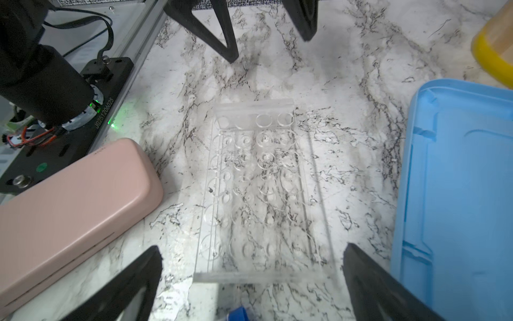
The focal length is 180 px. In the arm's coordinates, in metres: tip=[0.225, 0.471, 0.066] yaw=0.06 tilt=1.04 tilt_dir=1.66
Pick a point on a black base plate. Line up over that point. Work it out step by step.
Black base plate: at (68, 148)
Spot straight below the gripper: (250, 263)
Offset right in the image ≈ -0.195 m
Offset up in the image ≈ 0.102 m
Image right, in the arm's axes = (cos(yaw), sin(yaw)) = (cos(0.06), sin(0.06)) = (0.998, 0.060)
Image up, in the arm's axes = (-sin(yaw), cos(yaw)) = (-0.060, 0.998)
Move = offset right * image right + offset up * image up = -0.195 * (0.998, 0.060) + 0.102 * (-0.060, 0.998) = (-0.201, 0.090) m
Target = tip + move = (0.225, 0.471) + (-0.201, 0.090) = (0.024, 0.561) m
Length of the move = sqrt((-0.201)^2 + 0.090^2) = 0.220 m
Lined up to begin with (within 0.02 m)? 0.220 >= 0.02, so no
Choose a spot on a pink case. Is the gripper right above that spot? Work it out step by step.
Pink case: at (68, 215)
Spot straight below the gripper: (250, 263)
Offset right in the image ≈ -0.135 m
Offset up in the image ≈ 0.029 m
Image right, in the arm's axes = (cos(yaw), sin(yaw)) = (cos(0.06), sin(0.06)) = (0.998, 0.060)
Image up, in the arm's axes = (-sin(yaw), cos(yaw)) = (-0.060, 0.998)
Move = offset right * image right + offset up * image up = -0.135 * (0.998, 0.060) + 0.029 * (-0.060, 0.998) = (-0.136, 0.021) m
Target = tip + move = (0.225, 0.471) + (-0.136, 0.021) = (0.089, 0.492) m
Length of the move = sqrt((-0.136)^2 + 0.021^2) = 0.138 m
Lined up (within 0.02 m)? 0.138 >= 0.02, so no
